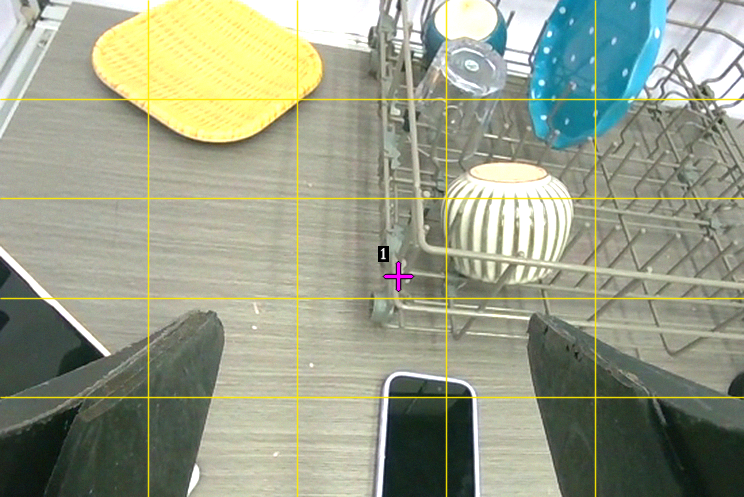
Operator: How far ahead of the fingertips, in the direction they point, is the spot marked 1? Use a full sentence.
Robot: In the pointing direction, the distance still to close between the jaws and the spot marked 1 is 0.148m.
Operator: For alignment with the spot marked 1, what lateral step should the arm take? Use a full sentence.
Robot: Measured left/right from the fingertips, the spot marked 1 sits 0.014m to the right.
